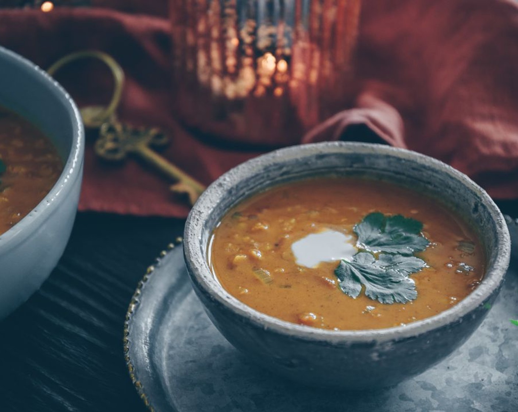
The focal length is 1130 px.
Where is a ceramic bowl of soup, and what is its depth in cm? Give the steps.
Location: (347, 261)
Endpoints: (186, 256), (507, 263)
Size in the image = √((507 - 186)² + (263 - 256)²) = 321 px
Physical size ≈ 13.6 cm
Depth = focal length · physical size / size in the image = 1130 · 13.6 / 321 = 47.9 cm
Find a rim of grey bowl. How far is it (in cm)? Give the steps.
Location: (318, 333)
Endpoints: (186, 234), (507, 266)
Size in the image = √((507 - 186)² + (266 - 234)²) = 323 px
Physical size ≈ 13.1 cm
Depth = focal length · physical size / size in the image = 1130 · 13.1 / 323 = 45.8 cm
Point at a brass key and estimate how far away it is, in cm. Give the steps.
Location: (126, 134)
Endpoints: (64, 56), (191, 204)
Size in the image = √((191 - 64)² + (204 - 56)²) = 195 px
Physical size ≈ 11.2 cm
Depth = focal length · physical size / size in the image = 1130 · 11.2 / 195 = 64.9 cm
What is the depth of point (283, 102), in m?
0.645
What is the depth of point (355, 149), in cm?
52.6
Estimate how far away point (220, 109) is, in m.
0.650
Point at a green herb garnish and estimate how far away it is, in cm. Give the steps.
Location: (384, 259)
Endpoints: (355, 297), (406, 217)
Size in the image = √((406 - 355)² + (297 - 217)²) = 95 px
Physical size ≈ 4.0 cm
Depth = focal length · physical size / size in the image = 1130 · 4.0 / 95 = 47.6 cm
